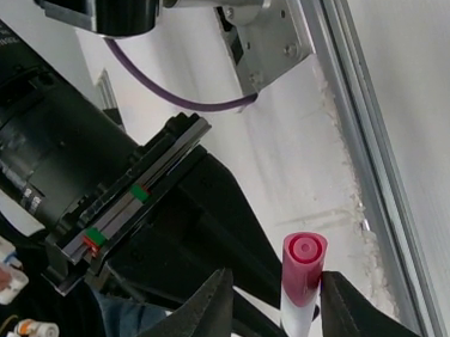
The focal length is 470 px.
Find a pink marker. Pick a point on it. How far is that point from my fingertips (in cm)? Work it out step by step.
Where the fingertips would meet: at (274, 281), depth ~ 14.9 cm
Pink marker: at (305, 249), depth ~ 13.3 cm
Ahead = object depth - fingertip depth = 13.3 - 14.9 = -1.6 cm
Right of the fingertips ~ 0.9 cm
Down from the fingertips ~ -1.2 cm
Total distance = sqrt(ahead**2 + right**2 + down**2) = sqrt((-1.6)**2 + 0.9**2 + (-1.2)**2) = 2.2 cm
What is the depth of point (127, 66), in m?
0.376
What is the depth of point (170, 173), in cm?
18.9
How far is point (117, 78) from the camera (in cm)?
77.0
